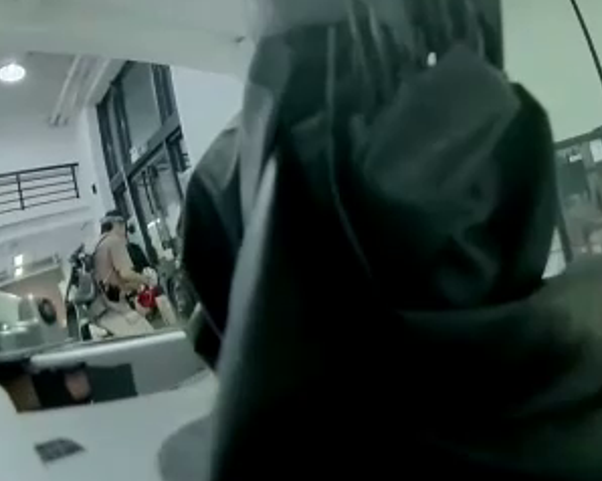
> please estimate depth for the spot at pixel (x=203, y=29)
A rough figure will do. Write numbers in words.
two hundred fifty-one centimetres
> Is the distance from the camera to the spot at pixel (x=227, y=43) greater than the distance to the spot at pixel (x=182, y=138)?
no
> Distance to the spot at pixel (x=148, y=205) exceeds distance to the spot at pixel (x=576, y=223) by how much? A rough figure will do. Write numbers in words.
four hundred fourteen centimetres
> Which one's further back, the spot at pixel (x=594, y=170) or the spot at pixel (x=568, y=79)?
the spot at pixel (x=568, y=79)
